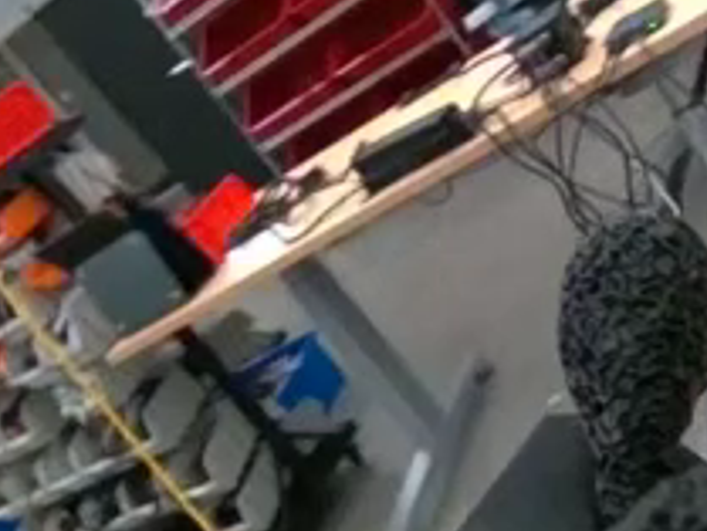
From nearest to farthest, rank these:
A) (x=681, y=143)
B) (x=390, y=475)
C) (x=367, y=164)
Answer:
1. (x=367, y=164)
2. (x=390, y=475)
3. (x=681, y=143)

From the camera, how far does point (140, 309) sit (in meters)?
2.550

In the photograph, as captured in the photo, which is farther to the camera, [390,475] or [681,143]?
[681,143]

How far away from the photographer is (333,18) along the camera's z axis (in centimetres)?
506.2

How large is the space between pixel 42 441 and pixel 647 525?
3045 millimetres

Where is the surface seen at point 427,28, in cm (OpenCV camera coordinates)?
(35.0, -107.1, 498.3)

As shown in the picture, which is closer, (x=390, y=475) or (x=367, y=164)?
(x=367, y=164)

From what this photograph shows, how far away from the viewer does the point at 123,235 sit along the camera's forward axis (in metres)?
2.476

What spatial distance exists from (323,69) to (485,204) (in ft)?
4.290

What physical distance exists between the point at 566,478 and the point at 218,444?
2.844 meters

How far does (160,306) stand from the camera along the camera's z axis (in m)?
2.527

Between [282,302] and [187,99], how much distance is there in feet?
6.705

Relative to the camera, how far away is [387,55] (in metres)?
5.094

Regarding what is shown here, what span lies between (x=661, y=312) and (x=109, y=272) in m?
2.497

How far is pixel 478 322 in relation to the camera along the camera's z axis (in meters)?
3.481

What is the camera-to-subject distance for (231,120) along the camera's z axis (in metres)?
5.522

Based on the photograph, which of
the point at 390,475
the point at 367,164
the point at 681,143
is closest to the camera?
the point at 367,164

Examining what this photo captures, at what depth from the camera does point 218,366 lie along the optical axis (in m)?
2.935

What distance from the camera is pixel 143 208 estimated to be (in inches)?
99.86

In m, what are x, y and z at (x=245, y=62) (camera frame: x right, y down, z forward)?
(-0.492, -0.959, 5.325)

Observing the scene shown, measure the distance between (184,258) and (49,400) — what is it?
0.659 meters

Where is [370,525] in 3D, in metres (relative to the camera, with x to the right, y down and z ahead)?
(0.051, 0.675, 2.845)
